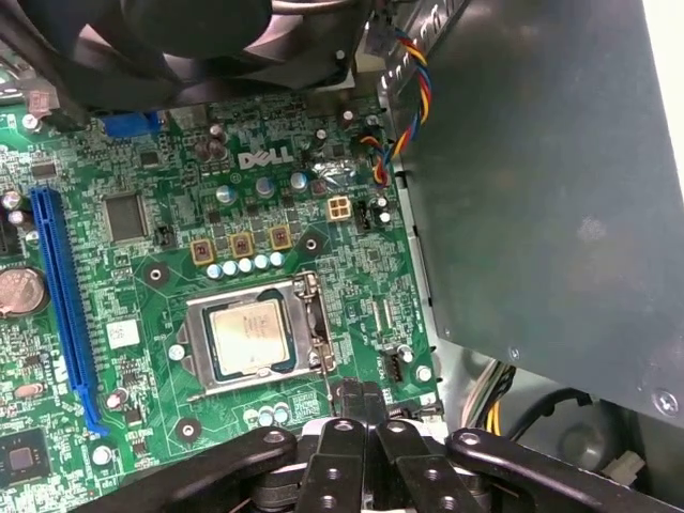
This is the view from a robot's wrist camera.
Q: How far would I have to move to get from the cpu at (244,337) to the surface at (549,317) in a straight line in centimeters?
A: The distance is about 13.1 cm.
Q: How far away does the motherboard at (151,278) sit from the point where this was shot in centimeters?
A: Around 19.9 cm.
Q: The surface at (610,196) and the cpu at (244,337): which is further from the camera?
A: The cpu at (244,337) is further.
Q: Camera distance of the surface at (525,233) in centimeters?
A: It's roughly 13.5 cm from the lens.
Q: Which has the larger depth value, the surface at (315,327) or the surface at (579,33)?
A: Probably the surface at (315,327).
